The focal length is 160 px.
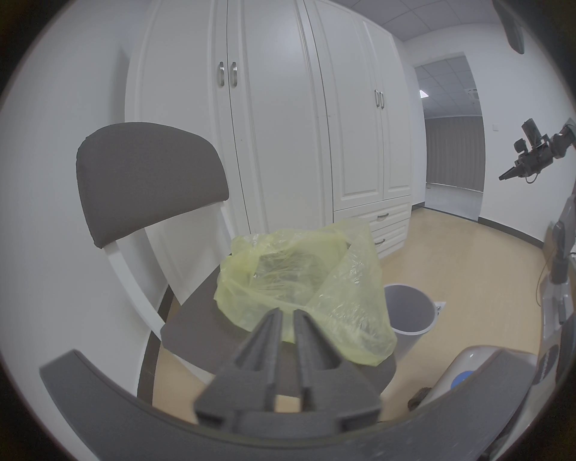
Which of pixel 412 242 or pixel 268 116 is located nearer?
pixel 268 116

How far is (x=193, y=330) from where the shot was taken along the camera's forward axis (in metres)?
0.197

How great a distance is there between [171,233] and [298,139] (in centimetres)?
61.2

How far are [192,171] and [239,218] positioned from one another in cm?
28.2

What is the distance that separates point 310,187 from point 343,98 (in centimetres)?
47.7

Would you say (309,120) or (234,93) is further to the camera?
(309,120)

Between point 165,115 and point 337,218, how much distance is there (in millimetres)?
839

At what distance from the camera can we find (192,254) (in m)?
0.544

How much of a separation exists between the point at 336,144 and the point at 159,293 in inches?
48.10

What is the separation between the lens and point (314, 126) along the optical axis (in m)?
0.576

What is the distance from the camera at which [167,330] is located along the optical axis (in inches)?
7.84

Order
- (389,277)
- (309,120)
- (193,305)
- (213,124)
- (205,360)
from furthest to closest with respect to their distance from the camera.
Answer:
(389,277), (309,120), (213,124), (193,305), (205,360)

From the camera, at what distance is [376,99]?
63.0 cm

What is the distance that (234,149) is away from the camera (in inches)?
19.64

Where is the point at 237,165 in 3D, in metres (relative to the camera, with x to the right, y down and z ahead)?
(-0.183, -0.237, 0.520)

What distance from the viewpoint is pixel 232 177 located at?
1.732 ft

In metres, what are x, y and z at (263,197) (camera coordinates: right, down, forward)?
(-0.094, -0.132, 0.593)

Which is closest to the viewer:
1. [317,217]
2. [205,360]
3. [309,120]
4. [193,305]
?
[205,360]

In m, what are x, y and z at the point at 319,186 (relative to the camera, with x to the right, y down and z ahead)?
(0.139, -0.197, 0.668)

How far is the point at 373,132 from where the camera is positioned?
69.1 centimetres

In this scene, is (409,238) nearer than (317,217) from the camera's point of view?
No

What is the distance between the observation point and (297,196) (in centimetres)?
64.6

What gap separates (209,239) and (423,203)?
3.037 meters
